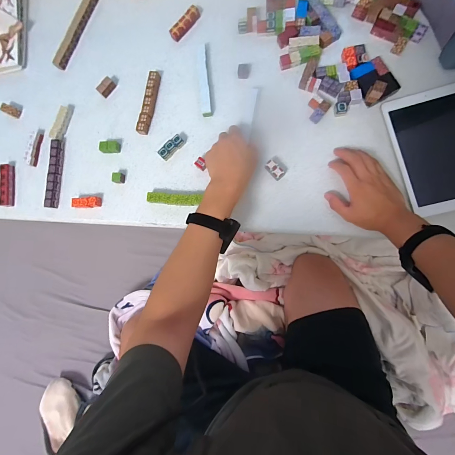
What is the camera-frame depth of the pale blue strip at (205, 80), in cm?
60.0
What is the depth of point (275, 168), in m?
0.550
